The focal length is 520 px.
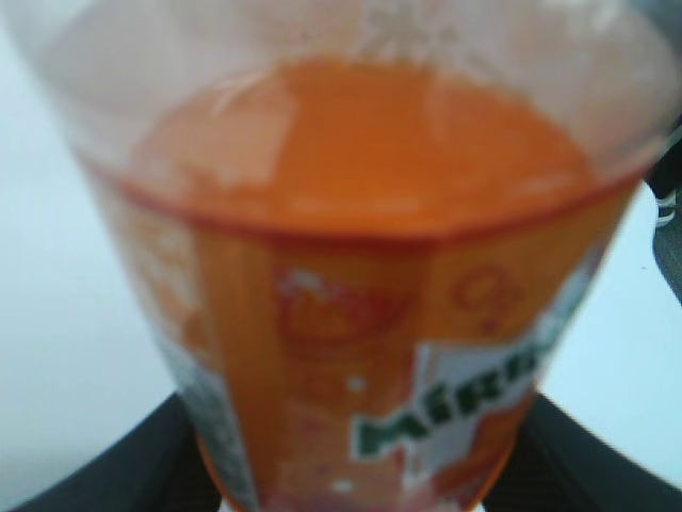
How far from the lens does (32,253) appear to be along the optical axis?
0.23m

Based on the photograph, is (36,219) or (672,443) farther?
(36,219)

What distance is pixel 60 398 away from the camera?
0.19 meters

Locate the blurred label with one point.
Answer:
(426, 405)

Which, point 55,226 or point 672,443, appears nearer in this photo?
point 672,443

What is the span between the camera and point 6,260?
0.23m

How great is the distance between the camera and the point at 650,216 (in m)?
0.25

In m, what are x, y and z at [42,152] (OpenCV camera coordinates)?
(-0.143, -0.041, 0.253)

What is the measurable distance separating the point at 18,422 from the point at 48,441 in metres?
0.01

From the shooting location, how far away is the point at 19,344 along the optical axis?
0.20 meters

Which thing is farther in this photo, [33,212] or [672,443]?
[33,212]

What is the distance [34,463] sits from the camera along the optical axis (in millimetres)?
173

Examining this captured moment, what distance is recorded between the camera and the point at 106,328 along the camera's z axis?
0.677ft

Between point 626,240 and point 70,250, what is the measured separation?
0.809 feet

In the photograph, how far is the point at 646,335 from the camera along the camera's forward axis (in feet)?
0.67

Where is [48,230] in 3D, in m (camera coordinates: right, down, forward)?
(-0.132, -0.003, 0.238)

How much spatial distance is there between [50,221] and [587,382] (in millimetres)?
235

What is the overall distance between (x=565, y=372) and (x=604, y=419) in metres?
0.02
